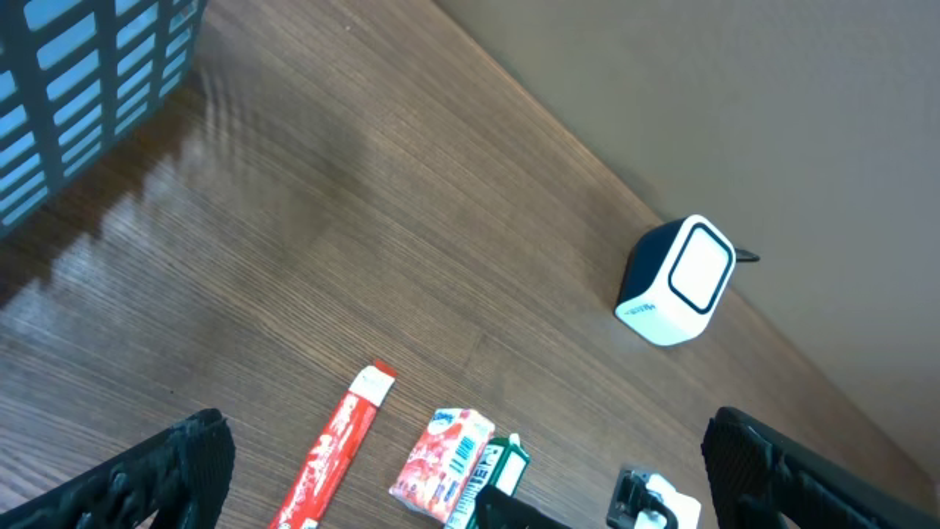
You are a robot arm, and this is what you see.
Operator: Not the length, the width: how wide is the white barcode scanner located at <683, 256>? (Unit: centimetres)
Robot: 10.8 cm
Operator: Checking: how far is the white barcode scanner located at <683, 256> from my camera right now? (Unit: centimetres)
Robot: 49.3 cm
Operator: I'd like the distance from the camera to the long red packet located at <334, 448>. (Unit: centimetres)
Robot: 32.9 cm
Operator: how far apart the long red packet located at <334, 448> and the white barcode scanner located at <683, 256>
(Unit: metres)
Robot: 0.381 m
